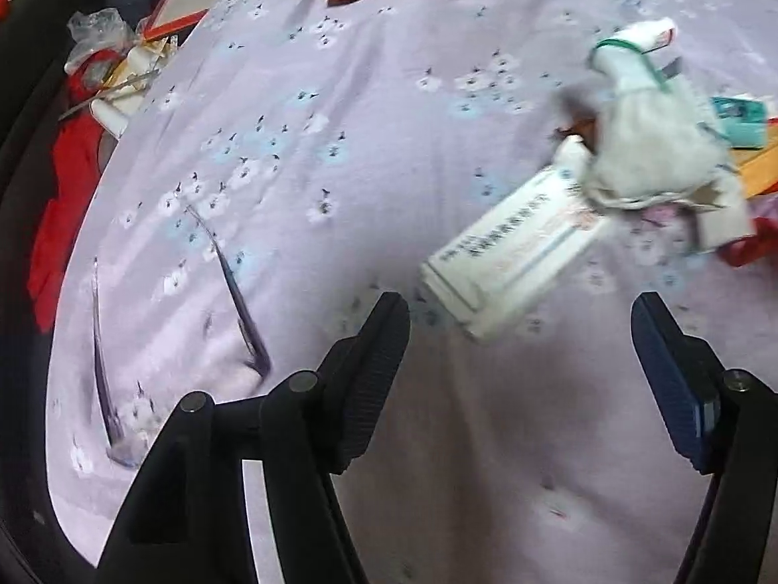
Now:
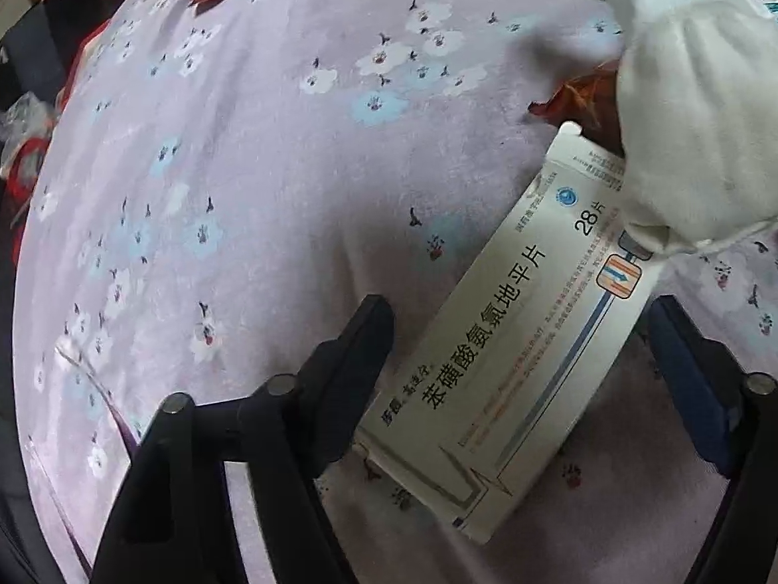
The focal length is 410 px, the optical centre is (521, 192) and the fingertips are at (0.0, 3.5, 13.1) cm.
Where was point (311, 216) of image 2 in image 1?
[412, 157]
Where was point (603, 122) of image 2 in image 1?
[593, 143]
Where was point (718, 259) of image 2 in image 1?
[646, 236]
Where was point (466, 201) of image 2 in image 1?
[509, 170]
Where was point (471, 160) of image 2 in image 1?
[516, 150]
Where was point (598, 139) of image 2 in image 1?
[588, 146]
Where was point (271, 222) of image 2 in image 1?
[384, 155]
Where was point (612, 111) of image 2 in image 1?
[594, 133]
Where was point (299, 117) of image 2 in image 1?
[412, 101]
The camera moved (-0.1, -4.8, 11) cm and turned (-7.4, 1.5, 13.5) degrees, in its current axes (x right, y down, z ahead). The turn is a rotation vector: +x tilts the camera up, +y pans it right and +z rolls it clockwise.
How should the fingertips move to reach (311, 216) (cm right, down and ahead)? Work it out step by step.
Same point in image 1: (412, 157)
Lens distortion: noticeable, but triangulation still works here
Without the rotation = (412, 157) rotated by (7.4, -1.5, -13.5) degrees = (387, 131)
Parallax in y = 131 − 216 = -85 px
Pixels from centre = 131 − 192 = -61 px
Depth = (focal length × move down − pixels from centre × move ahead) ÷ parallax = (410 × (-4.8) − (-61) × 11) ÷ (-85) = (-1968 − (-671)) ÷ (-85) = -1297 ÷ (-85) = 15.3 cm
Right of the camera ≈ -8.7 cm
Down from the camera ≈ 1.0 cm
Offset = (right, down, depth) − fingertips = (-8.7, 1.0, 15.3) − (0.0, 3.5, 13.1) = (-8.7, -2.5, 2.2) cm
Between the fingers? no
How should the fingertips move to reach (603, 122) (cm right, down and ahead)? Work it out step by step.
Same point in image 1: (593, 143)
Lens distortion: small
Without the rotation = (593, 143) rotated by (7.4, -1.5, -13.5) degrees = (564, 74)
Parallax in y = 74 − 122 = -48 px
Pixels from centre = 74 − 192 = -118 px
Depth = (focal length × move down − pixels from centre × move ahead) ÷ parallax = (410 × (-4.8) − (-118) × 11) ÷ (-48) = (-1968 − (-1298)) ÷ (-48) = -670 ÷ (-48) = 14.0 cm
Right of the camera = (x − centre x) × depth ÷ focal length = (603 − 521) × 14.0 ÷ 410 = 2.8 cm
Down from the camera = (y − centre y) × depth ÷ focal length = (122 − 192) × 14.0 ÷ 410 = -2.4 cm
Offset = (right, down, depth) − fingertips = (2.8, -2.4, 14.0) − (0.0, 3.5, 13.1) = (2.8, -5.9, 0.9) cm
Between the fingers? no
